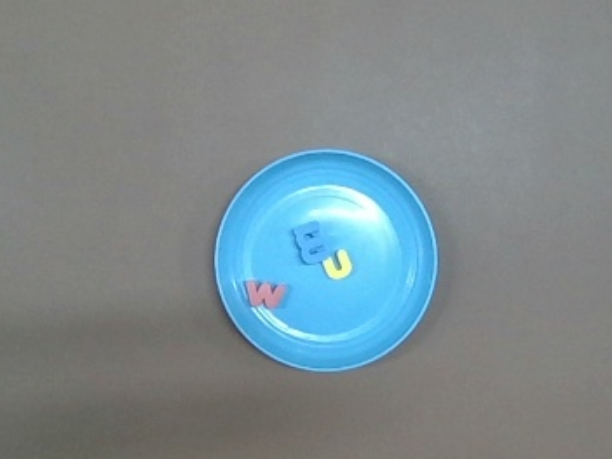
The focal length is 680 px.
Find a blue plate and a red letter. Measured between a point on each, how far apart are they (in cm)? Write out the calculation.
Blue plate: pixel (325, 243), depth ≈ 61.5 cm
Red letter: pixel (267, 295), depth ≈ 61.5 cm
Gap in the image plane ≈ 7.1 cm
Depth gap = 61.5 − 61.5 = 0.0 cm
Straight-line distance = √(gap in the image plane² + depth gap²) = √(7.1² + 0.0²) = 7.1 cm
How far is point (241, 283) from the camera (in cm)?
61.0
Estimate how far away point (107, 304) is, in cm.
62.0
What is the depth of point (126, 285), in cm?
61.9
